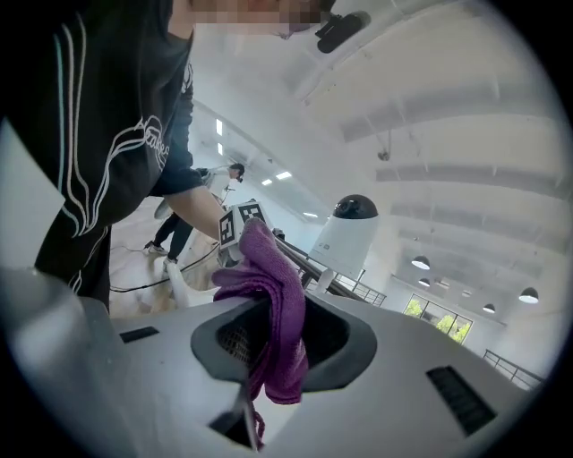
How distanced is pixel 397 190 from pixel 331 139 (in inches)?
96.45

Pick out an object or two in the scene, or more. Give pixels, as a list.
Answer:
- cloth [275,305]

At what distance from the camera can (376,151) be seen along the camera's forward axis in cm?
256.4

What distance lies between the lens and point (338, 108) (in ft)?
6.703

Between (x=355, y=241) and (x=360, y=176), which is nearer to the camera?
(x=355, y=241)

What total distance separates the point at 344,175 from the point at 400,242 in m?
4.357

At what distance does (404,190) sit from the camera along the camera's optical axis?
2.993 m

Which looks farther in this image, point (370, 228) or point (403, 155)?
point (403, 155)

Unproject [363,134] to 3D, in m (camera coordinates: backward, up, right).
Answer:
(-2.316, 1.943, 1.623)

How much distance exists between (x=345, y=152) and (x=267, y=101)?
1988 mm

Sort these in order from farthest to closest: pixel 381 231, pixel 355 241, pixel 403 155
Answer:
1. pixel 381 231
2. pixel 403 155
3. pixel 355 241

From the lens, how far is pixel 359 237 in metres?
0.152

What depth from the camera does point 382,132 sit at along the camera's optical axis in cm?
197.4

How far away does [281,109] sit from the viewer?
2.085m

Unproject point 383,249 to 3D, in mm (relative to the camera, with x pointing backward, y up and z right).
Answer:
(-4410, -861, 3652)

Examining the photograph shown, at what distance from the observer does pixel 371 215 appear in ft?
0.512

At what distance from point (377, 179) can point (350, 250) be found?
433.8cm

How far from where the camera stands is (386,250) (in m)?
4.503
